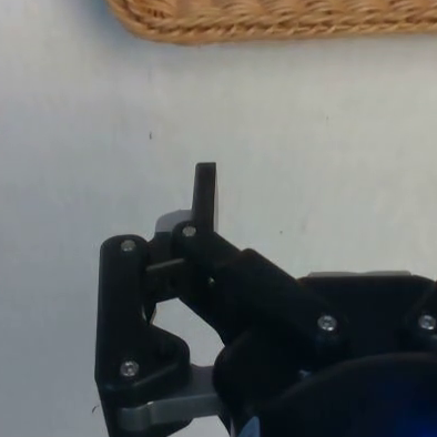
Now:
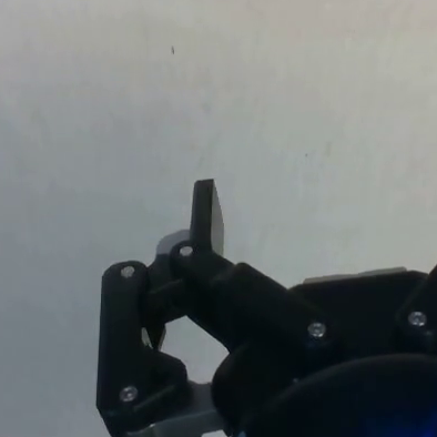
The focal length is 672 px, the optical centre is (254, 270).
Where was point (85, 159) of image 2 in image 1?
[59, 238]
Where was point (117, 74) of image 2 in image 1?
[92, 157]
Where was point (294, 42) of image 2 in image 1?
[269, 128]
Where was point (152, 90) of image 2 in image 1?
[128, 172]
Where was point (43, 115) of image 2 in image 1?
[17, 196]
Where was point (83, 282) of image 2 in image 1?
[54, 357]
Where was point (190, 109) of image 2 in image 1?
[165, 190]
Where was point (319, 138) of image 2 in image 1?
[294, 217]
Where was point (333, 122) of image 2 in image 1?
[307, 202]
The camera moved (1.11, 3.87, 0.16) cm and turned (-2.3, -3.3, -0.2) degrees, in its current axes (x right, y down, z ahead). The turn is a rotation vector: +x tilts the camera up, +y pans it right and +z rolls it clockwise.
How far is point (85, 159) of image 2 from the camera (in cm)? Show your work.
Match in image 1: (59, 238)
Lens distortion: small
Corrected for the turn = (59, 238) rotated by (2.3, 3.3, 0.2) degrees = (100, 211)
Disparity in y = 211 - 159 = 52 px
Pixels from centre = 211 - 270 = -59 px
Depth = (focal length * move down - pixels from centre * move ahead) / disparity = (672 * 3.87 - (-59) * 0.16) / 52 = (2600.64 - (-9.44)) / 52 = 2610.08 / 52 = 50.2 cm
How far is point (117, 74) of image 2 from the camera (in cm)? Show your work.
Match in image 1: (92, 157)
Lens distortion: small
Corrected for the turn = (92, 157) rotated by (2.3, 3.3, 0.2) degrees = (132, 130)
Disparity in y = 130 - 74 = 56 px
Pixels from centre = 130 - 270 = -140 px
Depth = (focal length * move down - pixels from centre * move ahead) / disparity = (672 * 3.87 - (-140) * 0.16) / 56 = (2600.64 - (-22.4)) / 56 = 2623.04 / 56 = 46.8 cm
